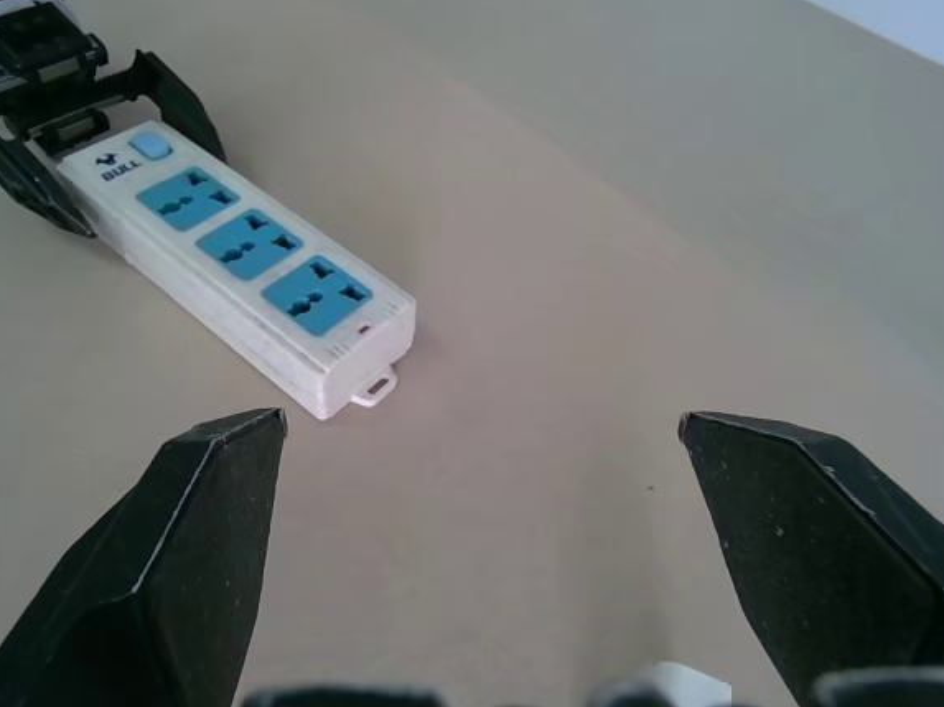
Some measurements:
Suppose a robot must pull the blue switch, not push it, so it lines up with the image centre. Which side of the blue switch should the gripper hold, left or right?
Right
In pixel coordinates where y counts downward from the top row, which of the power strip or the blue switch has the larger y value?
The power strip
